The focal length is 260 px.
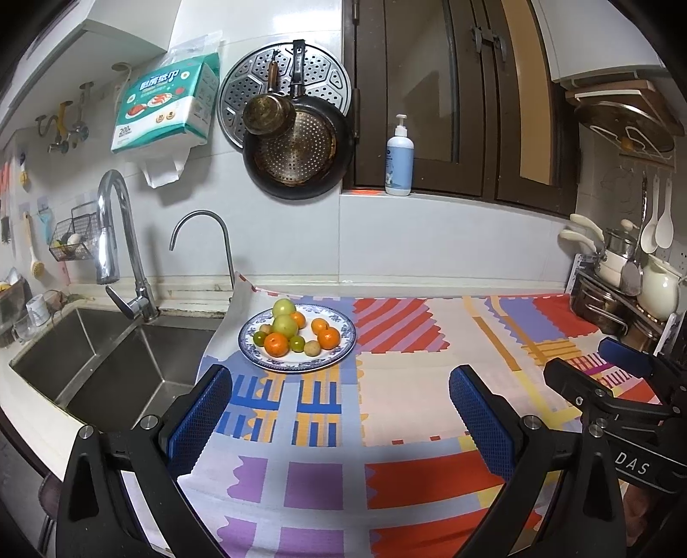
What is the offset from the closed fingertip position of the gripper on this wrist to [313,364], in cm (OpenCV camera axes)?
(-4.2, 8.1, 27.6)

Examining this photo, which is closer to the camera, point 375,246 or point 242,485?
point 242,485

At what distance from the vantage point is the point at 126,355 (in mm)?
472

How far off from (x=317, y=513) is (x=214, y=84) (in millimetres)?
749

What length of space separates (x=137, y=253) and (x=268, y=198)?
0.35m

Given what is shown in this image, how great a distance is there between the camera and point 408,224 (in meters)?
0.56

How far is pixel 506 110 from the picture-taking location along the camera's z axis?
0.47 meters

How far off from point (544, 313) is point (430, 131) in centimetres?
56.5

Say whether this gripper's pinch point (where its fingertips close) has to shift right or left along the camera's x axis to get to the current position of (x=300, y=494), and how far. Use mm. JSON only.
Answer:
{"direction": "left", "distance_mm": 43}

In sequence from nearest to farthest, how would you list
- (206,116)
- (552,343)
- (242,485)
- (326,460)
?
(242,485), (326,460), (206,116), (552,343)

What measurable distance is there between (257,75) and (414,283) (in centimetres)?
60.6

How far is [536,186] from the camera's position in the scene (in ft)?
1.83

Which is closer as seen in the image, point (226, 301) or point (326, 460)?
point (326, 460)

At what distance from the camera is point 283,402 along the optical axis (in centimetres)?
34.6

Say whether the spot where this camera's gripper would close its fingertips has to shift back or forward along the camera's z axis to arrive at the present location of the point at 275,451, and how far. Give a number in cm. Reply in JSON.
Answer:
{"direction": "forward", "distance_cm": 14.0}

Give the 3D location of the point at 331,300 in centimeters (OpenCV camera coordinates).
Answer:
(-2.1, 2.0, 61.1)

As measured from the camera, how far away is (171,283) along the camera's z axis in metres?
0.62

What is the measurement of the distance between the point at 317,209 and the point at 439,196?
0.29 metres

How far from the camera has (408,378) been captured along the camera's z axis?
392 mm

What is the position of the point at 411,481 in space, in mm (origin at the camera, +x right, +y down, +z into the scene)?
(80, 212, 231)

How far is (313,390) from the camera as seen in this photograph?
36.8 centimetres

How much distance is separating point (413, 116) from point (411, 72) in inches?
5.06

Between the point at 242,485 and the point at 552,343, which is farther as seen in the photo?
the point at 552,343

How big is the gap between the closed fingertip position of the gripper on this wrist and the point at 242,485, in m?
0.23

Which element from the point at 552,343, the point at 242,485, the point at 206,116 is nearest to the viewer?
the point at 242,485

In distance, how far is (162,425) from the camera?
0.201 ft

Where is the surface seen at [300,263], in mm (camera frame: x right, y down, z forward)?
(-91, -66, 603)
